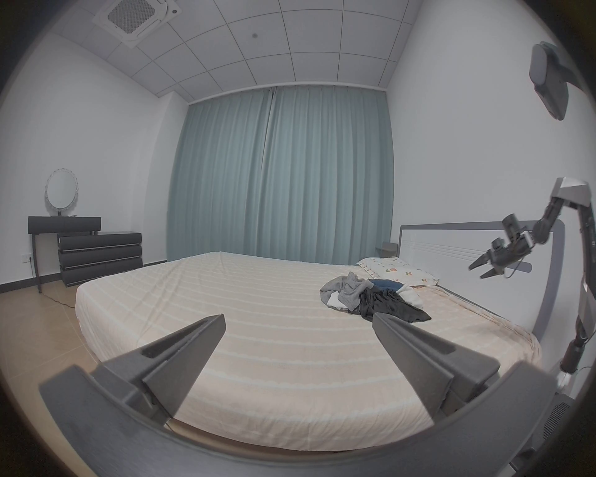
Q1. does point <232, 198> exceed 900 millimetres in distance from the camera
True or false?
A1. true

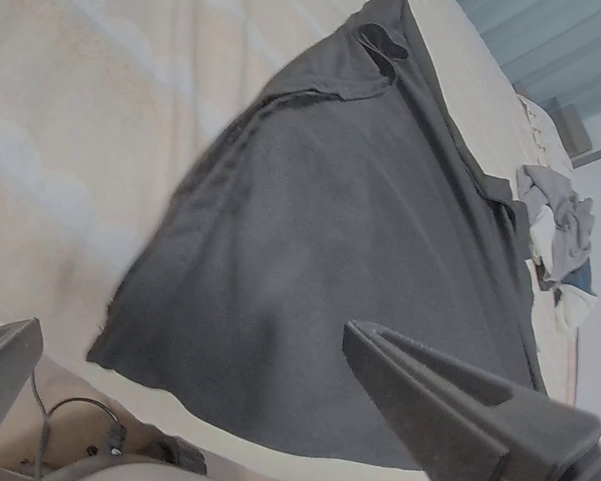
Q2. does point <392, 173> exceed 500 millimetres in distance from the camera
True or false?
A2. false

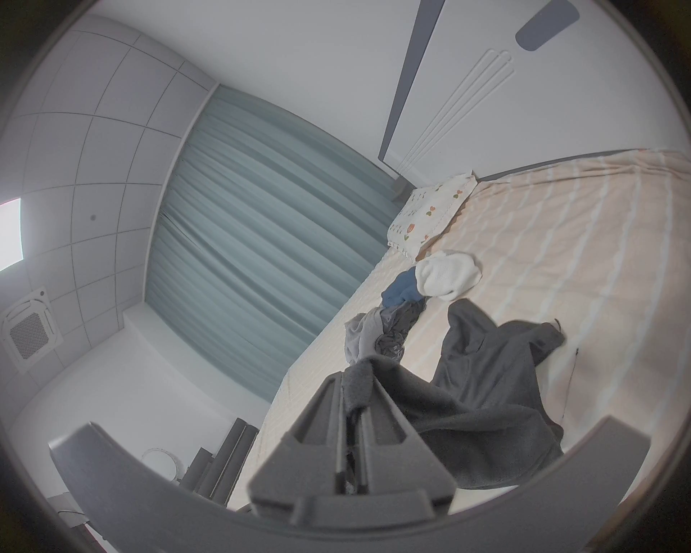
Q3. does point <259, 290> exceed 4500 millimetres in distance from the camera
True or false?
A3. false

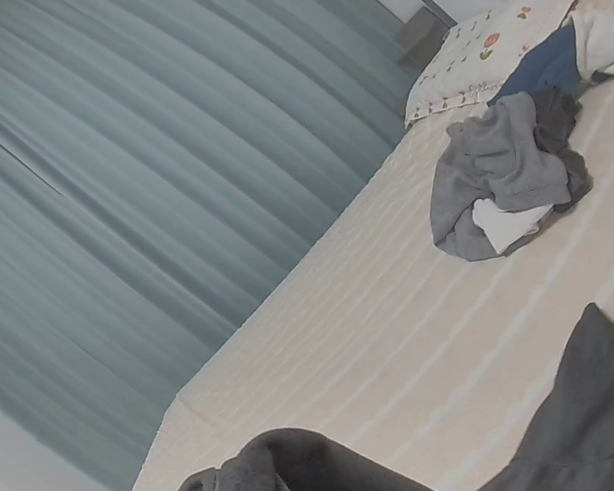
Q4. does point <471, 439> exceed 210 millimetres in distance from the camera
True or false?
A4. true

